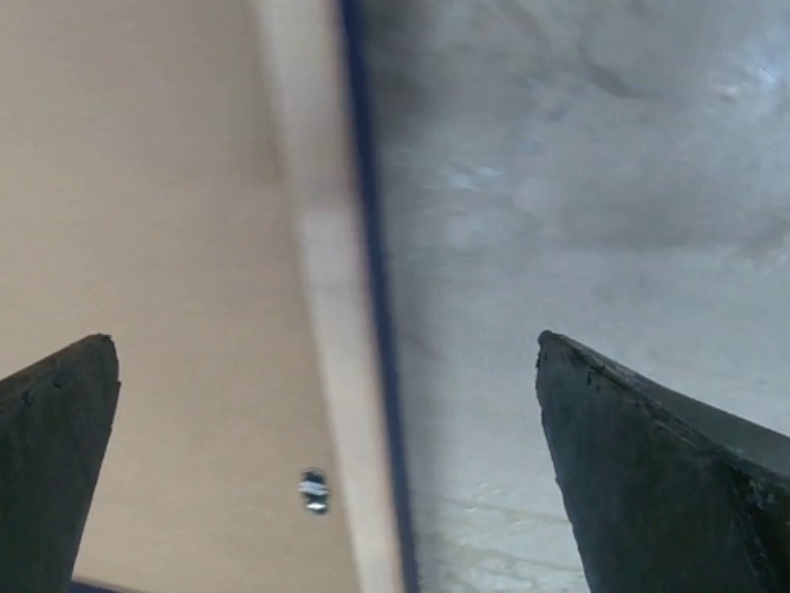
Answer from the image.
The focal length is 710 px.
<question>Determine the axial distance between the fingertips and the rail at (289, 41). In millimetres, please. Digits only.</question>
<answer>57</answer>
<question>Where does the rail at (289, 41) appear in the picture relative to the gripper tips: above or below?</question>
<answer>above</answer>
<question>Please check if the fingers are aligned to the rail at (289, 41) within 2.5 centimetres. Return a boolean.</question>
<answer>false</answer>
